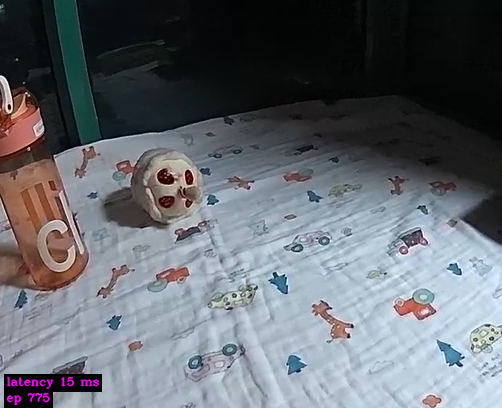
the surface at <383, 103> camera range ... 83 centimetres.
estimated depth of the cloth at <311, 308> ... 38 centimetres.
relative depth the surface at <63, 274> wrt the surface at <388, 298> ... 6 centimetres.
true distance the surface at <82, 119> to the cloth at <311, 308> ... 46 centimetres.
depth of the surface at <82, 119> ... 62 centimetres.
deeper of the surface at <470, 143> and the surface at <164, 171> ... The surface at <470, 143>.
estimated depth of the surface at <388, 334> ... 34 centimetres.
